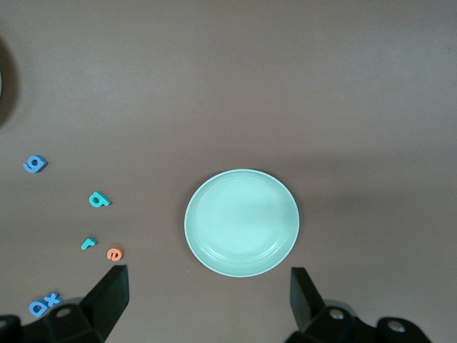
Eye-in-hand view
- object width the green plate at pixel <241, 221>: 19.8 cm
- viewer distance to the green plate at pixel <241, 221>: 49.6 cm
